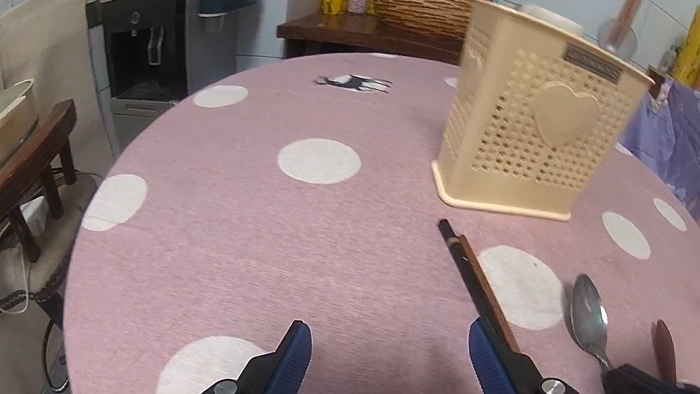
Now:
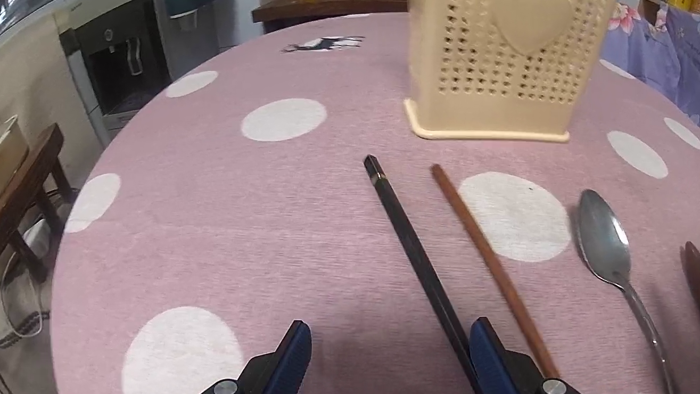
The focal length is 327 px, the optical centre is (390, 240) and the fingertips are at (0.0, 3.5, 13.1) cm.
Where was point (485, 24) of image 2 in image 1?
[525, 116]
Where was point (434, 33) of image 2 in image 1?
[481, 118]
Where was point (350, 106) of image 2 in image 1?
[383, 159]
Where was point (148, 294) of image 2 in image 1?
[186, 317]
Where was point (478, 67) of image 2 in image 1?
[509, 152]
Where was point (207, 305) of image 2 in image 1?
[253, 338]
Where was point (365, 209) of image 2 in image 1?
[400, 268]
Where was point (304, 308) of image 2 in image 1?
[349, 353]
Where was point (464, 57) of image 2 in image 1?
[500, 142]
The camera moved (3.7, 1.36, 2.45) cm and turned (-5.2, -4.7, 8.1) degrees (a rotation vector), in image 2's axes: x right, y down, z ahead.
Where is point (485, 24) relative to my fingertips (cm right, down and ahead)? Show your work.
Same point in image 1: (525, 116)
Lens distortion: large, but it has little effect on this depth
Without the rotation = (525, 116) rotated by (5.2, 4.7, -8.1) degrees = (541, 54)
Shift in x = 541 − 485 = 56 px
Pixels from centre = 541 − 390 = 151 px
Depth = (focal length × move right − pixels from centre × move ahead) ÷ shift = (327 × 3.7 − 151 × 2.45) ÷ 56 = (1209.9 − 369.95) ÷ 56 = 839.95 ÷ 56 = 15.0 cm
Right of the camera ≈ 5.3 cm
Down from the camera ≈ -12.3 cm
Offset = (right, down, depth) − fingertips = (5.3, -12.3, 15.0) − (0.0, 3.5, 13.1) = (5.3, -15.8, 1.9) cm
Between the fingers? no
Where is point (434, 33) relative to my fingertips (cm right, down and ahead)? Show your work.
Same point in image 1: (481, 118)
Lens distortion: large, but it has little effect on this depth
Without the rotation = (481, 118) rotated by (5.2, 4.7, -8.1) degrees = (493, 65)
Shift in x = 493 − 434 = 59 px
Pixels from centre = 493 − 390 = 103 px
Depth = (focal length × move right − pixels from centre × move ahead) ÷ shift = (327 × 3.7 − 103 × 2.45) ÷ 59 = (1209.9 − 252.35) ÷ 59 = 957.55 ÷ 59 = 16.2 cm
Right of the camera ≈ 2.6 cm
Down from the camera ≈ -12.1 cm
Offset = (right, down, depth) − fingertips = (2.6, -12.1, 16.2) − (0.0, 3.5, 13.1) = (2.6, -15.6, 3.1) cm
Between the fingers? no
